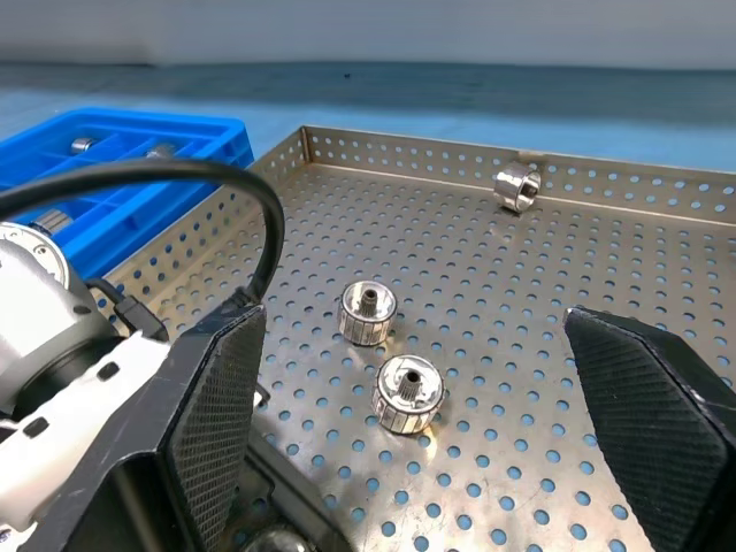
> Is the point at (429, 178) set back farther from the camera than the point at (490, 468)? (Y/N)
Y
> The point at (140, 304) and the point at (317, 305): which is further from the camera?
The point at (317, 305), I'd say.
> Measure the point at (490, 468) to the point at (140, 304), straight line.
Close to 172 millimeters.
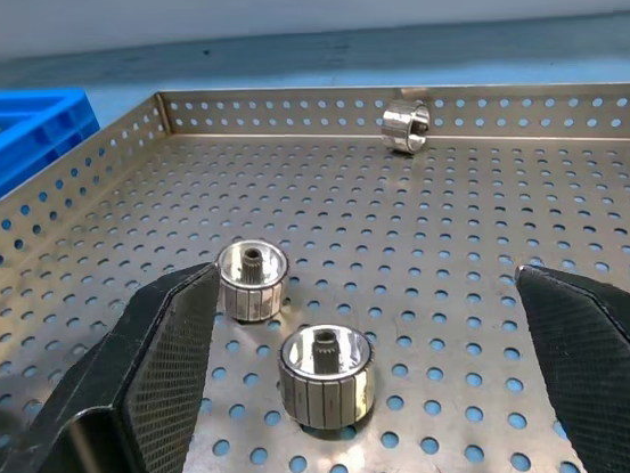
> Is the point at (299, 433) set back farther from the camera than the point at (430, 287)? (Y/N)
N
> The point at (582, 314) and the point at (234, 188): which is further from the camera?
The point at (234, 188), I'd say.
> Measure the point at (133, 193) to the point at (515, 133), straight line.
Close to 280 millimeters.
